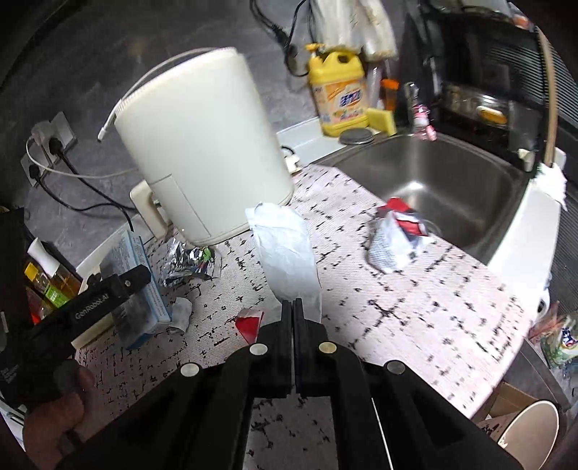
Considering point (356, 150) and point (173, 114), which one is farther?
point (356, 150)

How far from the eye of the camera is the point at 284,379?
68mm

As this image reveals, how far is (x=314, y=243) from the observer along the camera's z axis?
27.9 centimetres

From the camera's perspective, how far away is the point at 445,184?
0.43 metres

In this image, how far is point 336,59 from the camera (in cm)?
37.1

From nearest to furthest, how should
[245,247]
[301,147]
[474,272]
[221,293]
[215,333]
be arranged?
[474,272], [215,333], [221,293], [245,247], [301,147]

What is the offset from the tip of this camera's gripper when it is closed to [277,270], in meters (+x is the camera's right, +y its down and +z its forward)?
(-0.008, -0.022, 0.009)

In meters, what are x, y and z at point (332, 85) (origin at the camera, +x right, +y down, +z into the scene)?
(0.099, -0.368, 0.398)

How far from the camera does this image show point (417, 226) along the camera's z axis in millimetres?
170

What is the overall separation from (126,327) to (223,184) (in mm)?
202

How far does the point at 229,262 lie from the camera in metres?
0.30

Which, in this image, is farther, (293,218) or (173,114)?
(173,114)

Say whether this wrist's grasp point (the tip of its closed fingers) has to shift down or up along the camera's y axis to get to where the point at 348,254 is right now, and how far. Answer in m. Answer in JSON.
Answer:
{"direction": "up", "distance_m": 0.029}

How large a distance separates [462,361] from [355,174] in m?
0.41

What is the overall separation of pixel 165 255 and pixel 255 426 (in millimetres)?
331

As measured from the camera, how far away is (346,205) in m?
0.30

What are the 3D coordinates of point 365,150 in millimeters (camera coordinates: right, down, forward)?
(168, -214, 437)

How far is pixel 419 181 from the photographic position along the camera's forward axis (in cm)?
48.0

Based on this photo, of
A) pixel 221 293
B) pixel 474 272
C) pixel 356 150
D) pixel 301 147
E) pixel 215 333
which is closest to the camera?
pixel 474 272

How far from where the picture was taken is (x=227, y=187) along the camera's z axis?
27.1 centimetres

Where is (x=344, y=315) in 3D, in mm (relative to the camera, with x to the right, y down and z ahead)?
(54, 66, 204)

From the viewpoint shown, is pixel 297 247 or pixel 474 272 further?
pixel 474 272

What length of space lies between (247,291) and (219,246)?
0.352 ft

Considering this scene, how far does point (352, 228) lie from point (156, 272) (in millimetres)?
330

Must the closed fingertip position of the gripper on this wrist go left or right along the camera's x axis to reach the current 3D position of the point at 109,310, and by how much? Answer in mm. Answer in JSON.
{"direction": "left", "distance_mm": 116}

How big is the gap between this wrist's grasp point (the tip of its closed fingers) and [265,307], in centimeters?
11.5

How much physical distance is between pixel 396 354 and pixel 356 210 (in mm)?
194
